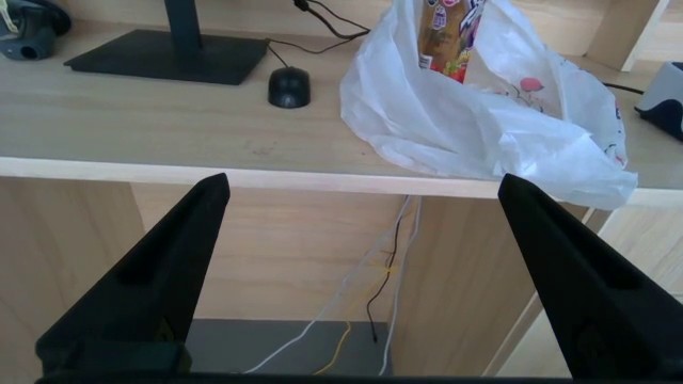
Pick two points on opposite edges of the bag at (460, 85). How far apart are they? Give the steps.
True span: about 28.6 cm
Endpoints: (352, 64), (621, 118)
Apparent span = sqrt((621 - 352)^2 + (118 - 64)^2) = 274 px
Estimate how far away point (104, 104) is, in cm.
38.4
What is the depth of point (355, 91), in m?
0.35
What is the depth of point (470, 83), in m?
0.48
